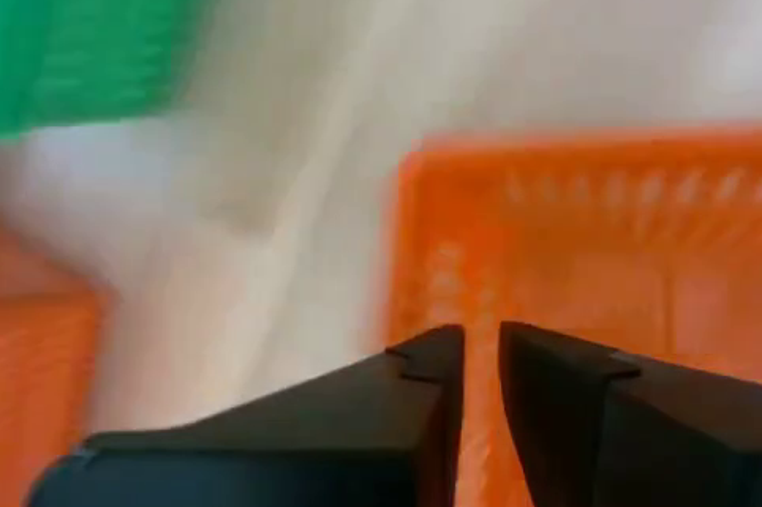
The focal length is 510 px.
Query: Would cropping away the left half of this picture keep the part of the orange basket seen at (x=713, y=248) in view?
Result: yes
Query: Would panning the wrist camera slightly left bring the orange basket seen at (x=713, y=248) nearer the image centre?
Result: no
